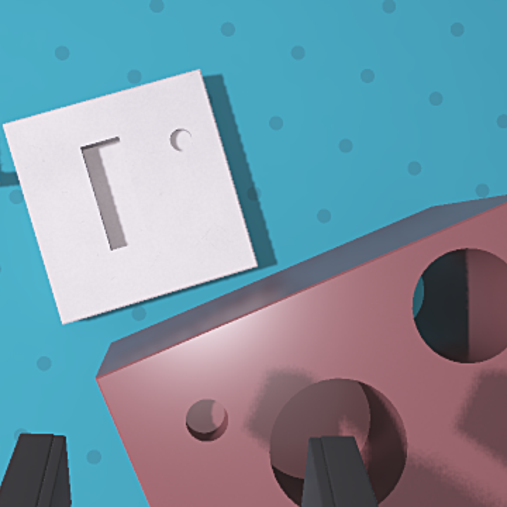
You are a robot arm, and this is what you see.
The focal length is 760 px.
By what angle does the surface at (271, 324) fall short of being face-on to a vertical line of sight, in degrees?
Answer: ~0°
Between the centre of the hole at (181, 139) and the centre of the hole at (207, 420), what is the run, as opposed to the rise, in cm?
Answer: ~8 cm
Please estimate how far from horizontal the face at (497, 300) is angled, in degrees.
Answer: ~90°
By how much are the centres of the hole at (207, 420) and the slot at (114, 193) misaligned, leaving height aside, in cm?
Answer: ~6 cm
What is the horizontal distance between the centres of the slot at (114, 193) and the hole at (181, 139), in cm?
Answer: ~3 cm
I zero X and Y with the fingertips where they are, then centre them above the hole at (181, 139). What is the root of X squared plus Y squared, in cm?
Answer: ~7 cm
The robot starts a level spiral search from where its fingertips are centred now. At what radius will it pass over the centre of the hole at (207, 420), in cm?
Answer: ~1 cm
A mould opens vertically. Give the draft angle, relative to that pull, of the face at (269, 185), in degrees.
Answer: ~90°
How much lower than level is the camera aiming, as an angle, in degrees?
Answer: ~82°
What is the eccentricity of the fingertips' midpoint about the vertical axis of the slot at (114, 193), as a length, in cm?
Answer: ~6 cm
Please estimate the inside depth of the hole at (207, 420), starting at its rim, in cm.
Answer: ~1 cm
